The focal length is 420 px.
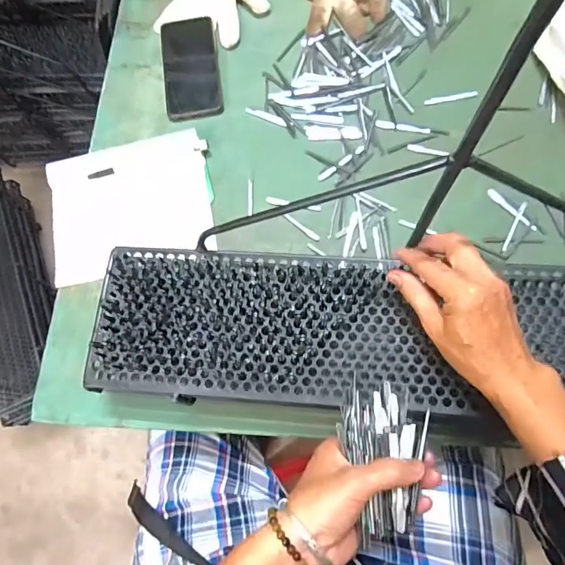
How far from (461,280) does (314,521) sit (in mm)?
204

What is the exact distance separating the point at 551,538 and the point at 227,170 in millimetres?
483

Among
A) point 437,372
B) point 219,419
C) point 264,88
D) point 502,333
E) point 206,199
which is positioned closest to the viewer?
point 502,333

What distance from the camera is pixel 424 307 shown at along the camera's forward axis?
1.137ft

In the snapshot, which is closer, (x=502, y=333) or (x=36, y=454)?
(x=502, y=333)

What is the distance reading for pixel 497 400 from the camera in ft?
1.01

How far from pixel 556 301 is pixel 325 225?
0.809 ft

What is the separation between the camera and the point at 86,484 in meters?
1.04

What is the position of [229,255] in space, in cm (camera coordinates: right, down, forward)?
(-5.5, -2.8, 43.2)

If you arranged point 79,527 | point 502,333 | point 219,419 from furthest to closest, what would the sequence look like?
point 79,527
point 219,419
point 502,333

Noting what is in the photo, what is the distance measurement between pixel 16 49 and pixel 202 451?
0.99m

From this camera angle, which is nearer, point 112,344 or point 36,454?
point 112,344

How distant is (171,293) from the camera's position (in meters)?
0.41

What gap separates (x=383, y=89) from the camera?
554 mm

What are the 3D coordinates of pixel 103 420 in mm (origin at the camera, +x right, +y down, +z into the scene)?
(-191, 148, 446)

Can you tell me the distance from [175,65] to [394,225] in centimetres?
38.7

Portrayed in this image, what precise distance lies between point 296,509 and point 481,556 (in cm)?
23.6

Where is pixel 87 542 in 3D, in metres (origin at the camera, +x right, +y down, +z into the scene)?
(-0.471, 0.627, 1.005)

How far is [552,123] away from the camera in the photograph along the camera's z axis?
0.53 m

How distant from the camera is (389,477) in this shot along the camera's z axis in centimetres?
30.1

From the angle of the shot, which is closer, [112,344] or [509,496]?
[509,496]

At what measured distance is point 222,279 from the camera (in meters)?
0.41

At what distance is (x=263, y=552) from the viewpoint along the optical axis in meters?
0.28
